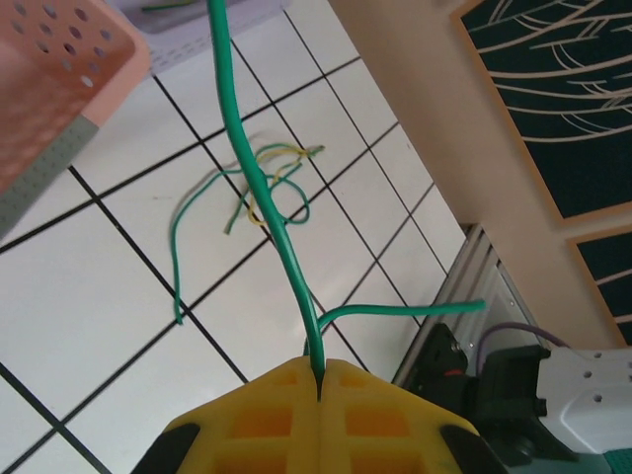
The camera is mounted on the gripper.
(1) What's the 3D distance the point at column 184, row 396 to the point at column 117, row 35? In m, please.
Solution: 0.231 m
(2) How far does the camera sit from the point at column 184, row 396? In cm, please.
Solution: 27.0 cm
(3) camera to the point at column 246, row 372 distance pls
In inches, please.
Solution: 12.0 in
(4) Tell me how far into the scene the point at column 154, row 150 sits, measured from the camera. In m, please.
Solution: 0.300 m
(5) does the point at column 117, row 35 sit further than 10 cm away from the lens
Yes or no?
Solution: yes
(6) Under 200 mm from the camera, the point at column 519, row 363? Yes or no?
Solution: no
